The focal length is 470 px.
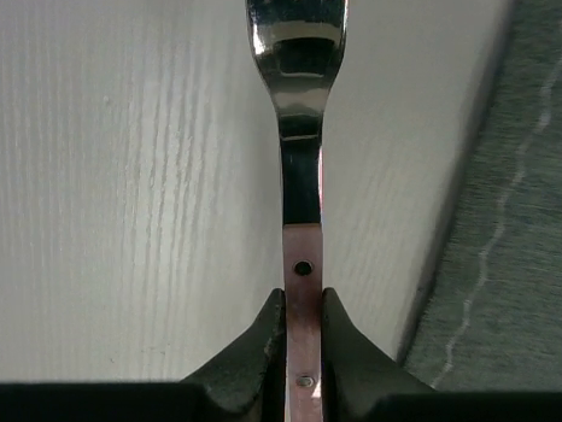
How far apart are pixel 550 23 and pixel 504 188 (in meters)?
0.06

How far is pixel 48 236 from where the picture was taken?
18.7 centimetres

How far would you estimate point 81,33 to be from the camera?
0.16 m

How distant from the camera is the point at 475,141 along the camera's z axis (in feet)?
0.59

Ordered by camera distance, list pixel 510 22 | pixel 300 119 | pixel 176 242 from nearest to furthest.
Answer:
1. pixel 300 119
2. pixel 510 22
3. pixel 176 242

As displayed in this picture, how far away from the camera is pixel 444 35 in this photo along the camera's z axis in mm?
165

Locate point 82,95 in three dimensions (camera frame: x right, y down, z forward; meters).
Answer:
(-0.069, -0.040, 0.169)

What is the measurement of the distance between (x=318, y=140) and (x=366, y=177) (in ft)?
0.20

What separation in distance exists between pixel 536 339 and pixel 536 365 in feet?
0.05

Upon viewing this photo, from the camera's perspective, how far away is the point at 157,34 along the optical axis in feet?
0.53

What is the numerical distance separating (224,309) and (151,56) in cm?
10.3

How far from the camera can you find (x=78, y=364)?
0.685ft

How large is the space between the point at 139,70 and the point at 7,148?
56 mm

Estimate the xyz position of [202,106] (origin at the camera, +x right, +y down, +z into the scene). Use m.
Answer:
(-0.028, -0.037, 0.171)

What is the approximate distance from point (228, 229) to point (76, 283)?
66 millimetres

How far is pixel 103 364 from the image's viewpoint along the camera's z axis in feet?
0.69

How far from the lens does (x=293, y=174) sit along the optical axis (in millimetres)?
128

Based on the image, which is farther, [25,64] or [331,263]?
[331,263]

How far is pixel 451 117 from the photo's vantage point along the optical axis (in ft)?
0.57

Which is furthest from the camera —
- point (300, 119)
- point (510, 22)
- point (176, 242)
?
point (176, 242)

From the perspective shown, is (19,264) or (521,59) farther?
(19,264)

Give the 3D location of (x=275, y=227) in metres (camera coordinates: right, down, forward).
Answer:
(-0.002, 0.007, 0.189)

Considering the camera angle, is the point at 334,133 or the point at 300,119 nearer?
the point at 300,119
